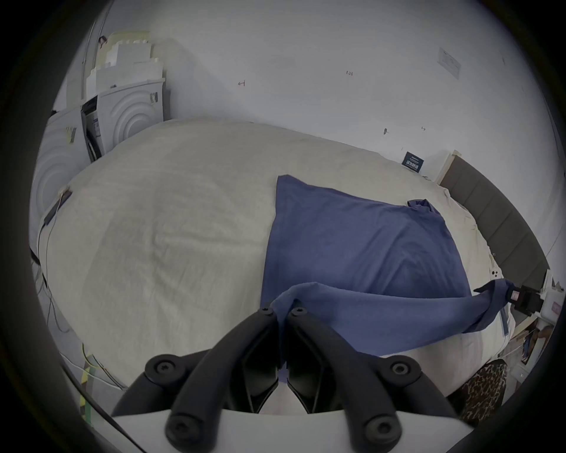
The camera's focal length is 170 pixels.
[request] Give me the range from the camera to point (199, 313). Measure in meters.
[reply] Approximately 0.174 m.
[request] Point (383, 123) is how far from the camera (meters)?
[reply] About 0.817 m from the camera.
[request] How far away from the viewer does point (179, 135) sit (meters)?
[reply] 0.577 m, roughly.
[request] Where along the depth axis is point (354, 95), counting from the camera (meters)?
[reply] That's 0.744 m.
[request] Looking at this photo, what's the depth of point (355, 106) (meters)?
[reply] That's 0.792 m.
